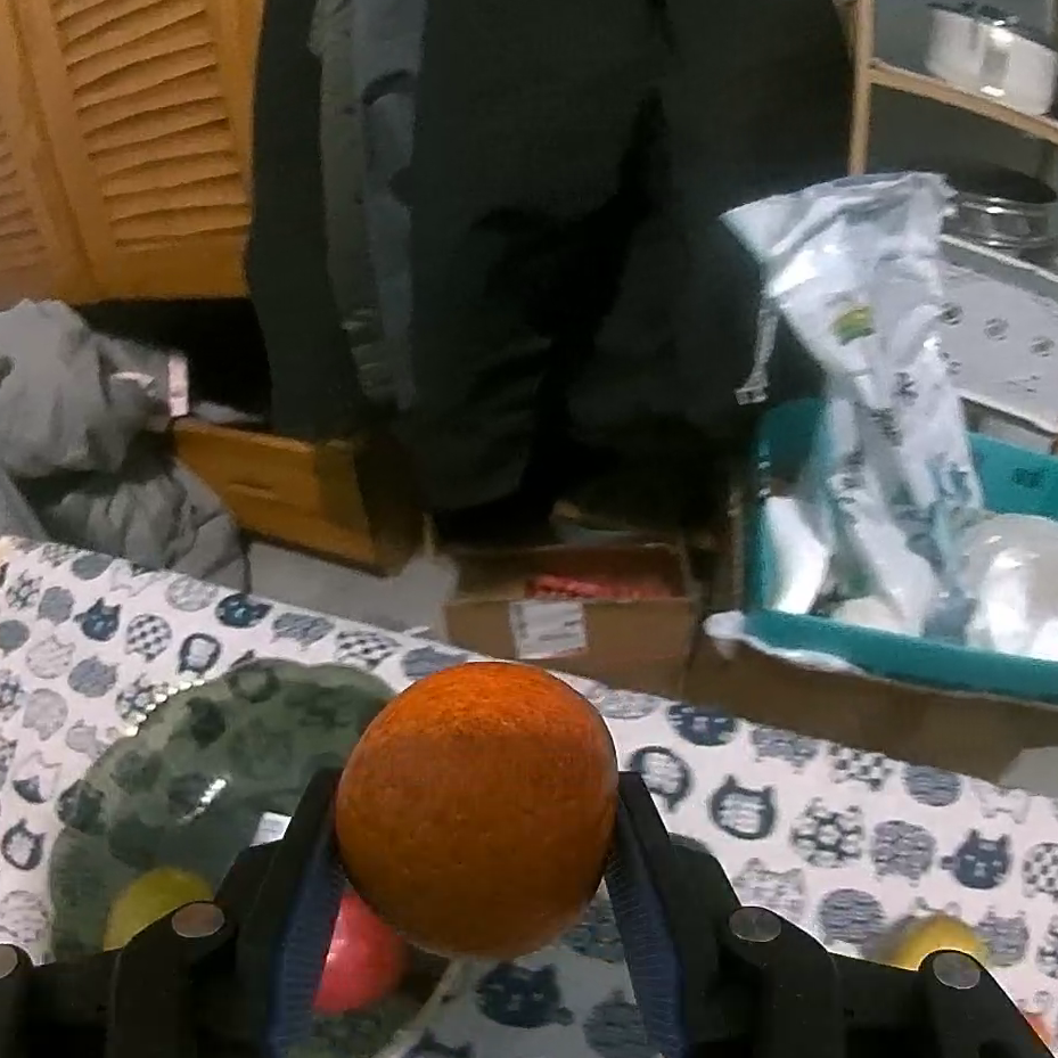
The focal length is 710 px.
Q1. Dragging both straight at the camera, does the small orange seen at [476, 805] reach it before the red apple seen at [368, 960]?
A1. yes

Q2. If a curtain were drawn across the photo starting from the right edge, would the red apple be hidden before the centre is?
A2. no

